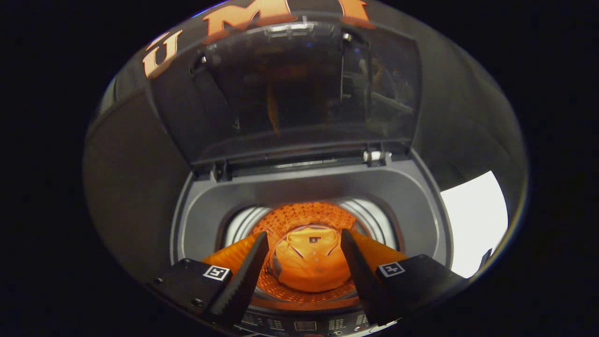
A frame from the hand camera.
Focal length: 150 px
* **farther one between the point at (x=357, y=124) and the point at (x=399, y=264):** the point at (x=357, y=124)
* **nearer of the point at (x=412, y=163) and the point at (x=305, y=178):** the point at (x=305, y=178)
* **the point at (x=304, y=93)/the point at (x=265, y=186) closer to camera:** the point at (x=304, y=93)
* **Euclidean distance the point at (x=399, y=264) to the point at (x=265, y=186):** 20.1 centimetres
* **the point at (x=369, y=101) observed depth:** 18.5 centimetres
